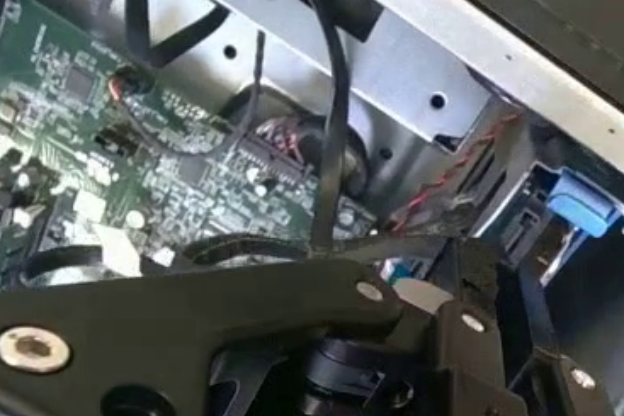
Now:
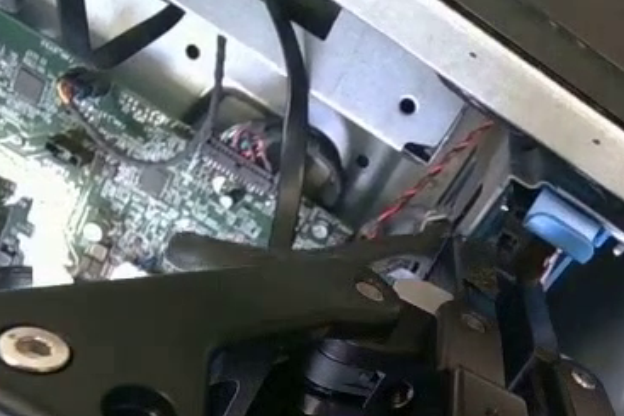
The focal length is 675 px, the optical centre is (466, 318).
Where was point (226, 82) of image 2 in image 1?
[263, 80]
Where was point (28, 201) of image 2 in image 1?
[73, 190]
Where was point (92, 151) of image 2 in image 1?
[136, 144]
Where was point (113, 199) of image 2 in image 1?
[153, 189]
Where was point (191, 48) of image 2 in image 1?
[228, 48]
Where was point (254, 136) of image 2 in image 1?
[287, 130]
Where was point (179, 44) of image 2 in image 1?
[218, 45]
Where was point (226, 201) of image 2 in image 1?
[261, 190]
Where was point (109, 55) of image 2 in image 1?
[161, 54]
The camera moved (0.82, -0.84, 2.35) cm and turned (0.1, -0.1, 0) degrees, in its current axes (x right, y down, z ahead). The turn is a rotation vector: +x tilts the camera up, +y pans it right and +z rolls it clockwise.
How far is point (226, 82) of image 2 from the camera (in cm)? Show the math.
Same point in image 1: (263, 80)
Lens distortion: small
Corrected for the turn = (263, 80) rotated by (-0.1, 0.1, 0) degrees = (264, 81)
Parallax in x = 264 - 226 = 38 px
Pixels from centre = 264 - 466 = -202 px
Depth = (focal length * move right - pixels from centre * move ahead) / parallax = (675 * 0.82 - (-202) * 2.35) / 38 = (553.5 - (-474.7)) / 38 = 1028.2 / 38 = 27.1 cm
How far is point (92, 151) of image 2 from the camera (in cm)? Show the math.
Same point in image 1: (136, 144)
Lens distortion: small
Corrected for the turn = (136, 144) rotated by (-0.1, 0.1, 0) degrees = (138, 145)
Parallax in x = 138 - 92 = 46 px
Pixels from centre = 138 - 466 = -328 px
Depth = (focal length * move right - pixels from centre * move ahead) / parallax = (675 * 0.82 - (-328) * 2.35) / 46 = (553.5 - (-770.8)) / 46 = 1324.3 / 46 = 28.8 cm
